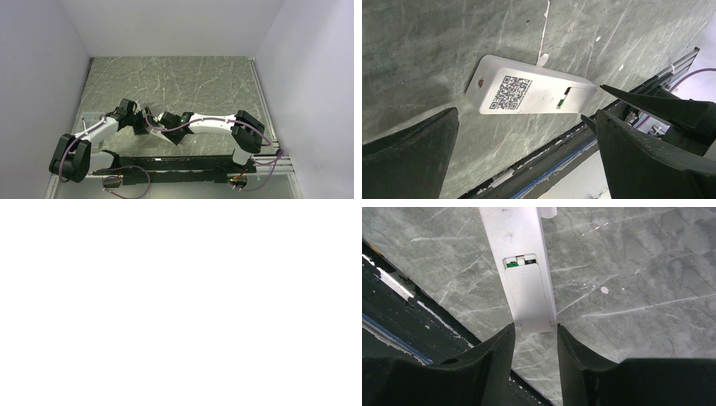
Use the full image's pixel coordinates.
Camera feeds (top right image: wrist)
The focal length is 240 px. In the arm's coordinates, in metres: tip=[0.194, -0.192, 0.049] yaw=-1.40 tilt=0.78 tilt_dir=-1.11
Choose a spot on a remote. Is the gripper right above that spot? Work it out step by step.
Remote: at (531, 93)
Where the gripper would land: (504, 96)
Gap right in the image ~ 0.023 m
Gap up in the image ~ -0.011 m
Image right, in the arm's axes = (cos(yaw), sin(yaw)) = (cos(-1.40), sin(-1.40)) = (0.170, -0.985)
Image up, in the arm's axes = (-sin(yaw), cos(yaw)) = (0.985, 0.170)
Move = gap right * image right + gap up * image up = 0.023 * (0.170, -0.985) + (-0.011) * (0.985, 0.170) = (-0.007, -0.025) m
Goal = tip + move = (0.194, -0.192) + (-0.007, -0.025) = (0.187, -0.217) m
Length of the move = sqrt((-0.007)**2 + (-0.025)**2) = 0.026 m
Lined up (within 0.02 m)? 0.026 >= 0.02, so no
